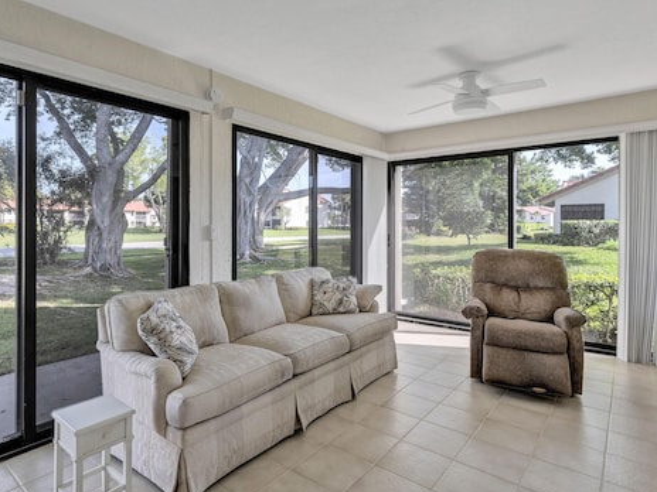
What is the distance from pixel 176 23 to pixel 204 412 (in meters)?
2.37

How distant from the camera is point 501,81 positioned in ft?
12.1

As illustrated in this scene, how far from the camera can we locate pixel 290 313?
357 centimetres

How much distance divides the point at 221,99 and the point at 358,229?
2.71m

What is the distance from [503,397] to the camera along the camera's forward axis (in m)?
3.33

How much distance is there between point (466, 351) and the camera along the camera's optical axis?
14.8 ft

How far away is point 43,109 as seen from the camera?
2.50m

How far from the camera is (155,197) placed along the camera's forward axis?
3.16 m

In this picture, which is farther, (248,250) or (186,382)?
(248,250)

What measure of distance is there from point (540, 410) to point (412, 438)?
111cm

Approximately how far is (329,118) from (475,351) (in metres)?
2.91

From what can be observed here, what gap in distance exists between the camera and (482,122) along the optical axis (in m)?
5.03

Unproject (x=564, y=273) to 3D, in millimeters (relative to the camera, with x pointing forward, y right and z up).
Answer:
(3783, 2074, -238)

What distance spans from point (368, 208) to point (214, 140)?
2.59m

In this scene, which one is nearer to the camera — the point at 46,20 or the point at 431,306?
the point at 46,20

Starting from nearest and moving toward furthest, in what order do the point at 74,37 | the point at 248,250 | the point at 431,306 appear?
the point at 74,37
the point at 248,250
the point at 431,306

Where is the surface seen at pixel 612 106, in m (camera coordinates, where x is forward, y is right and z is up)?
(4.24, 2.82, 1.40)

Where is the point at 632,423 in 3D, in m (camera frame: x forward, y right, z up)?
(2.93, 2.03, -1.19)

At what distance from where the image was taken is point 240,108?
11.9 ft

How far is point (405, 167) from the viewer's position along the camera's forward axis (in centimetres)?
587

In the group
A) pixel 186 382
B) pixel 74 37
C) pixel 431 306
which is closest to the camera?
pixel 186 382

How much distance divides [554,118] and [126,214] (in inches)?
173

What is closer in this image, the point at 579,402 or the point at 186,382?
the point at 186,382
